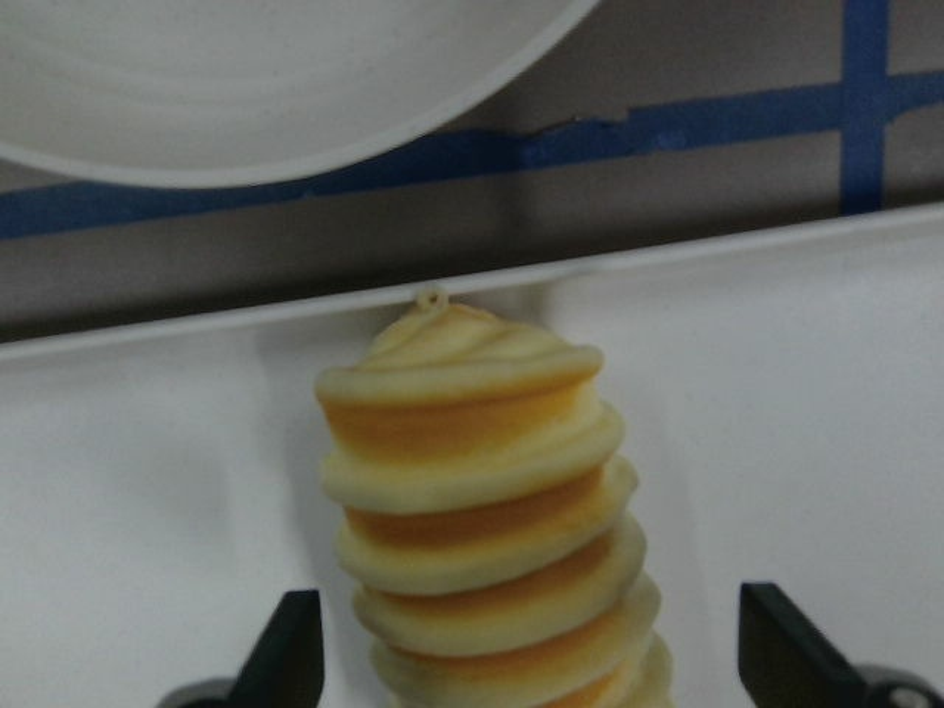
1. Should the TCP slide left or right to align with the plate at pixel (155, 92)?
From what I can see, left.
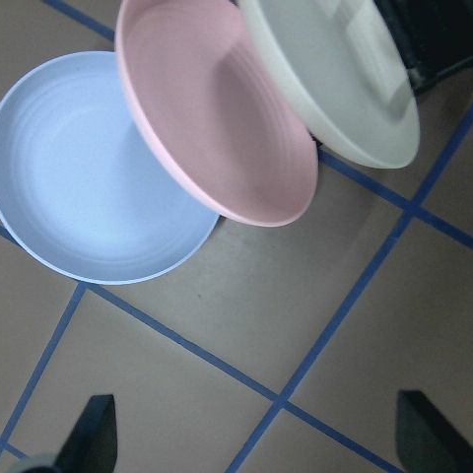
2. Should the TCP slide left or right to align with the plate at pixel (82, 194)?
From what I can see, left.
